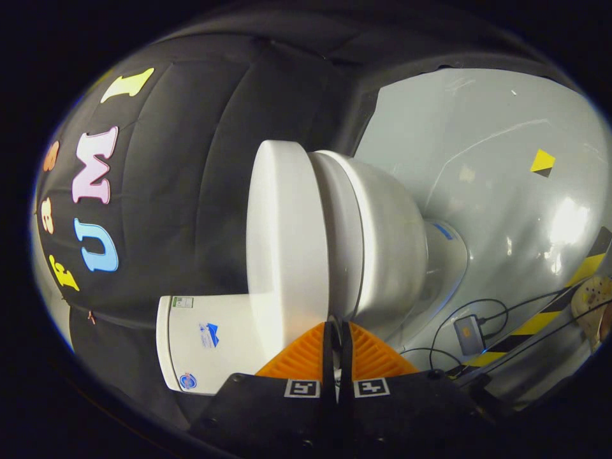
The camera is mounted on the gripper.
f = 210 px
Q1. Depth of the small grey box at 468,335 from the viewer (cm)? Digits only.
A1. 26.6

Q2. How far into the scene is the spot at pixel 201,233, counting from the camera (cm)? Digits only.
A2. 79.8

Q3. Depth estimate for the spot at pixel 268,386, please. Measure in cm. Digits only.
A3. 6.1

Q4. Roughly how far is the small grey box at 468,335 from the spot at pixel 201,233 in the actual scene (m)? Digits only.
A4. 0.951

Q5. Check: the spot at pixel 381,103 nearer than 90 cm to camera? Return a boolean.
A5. True

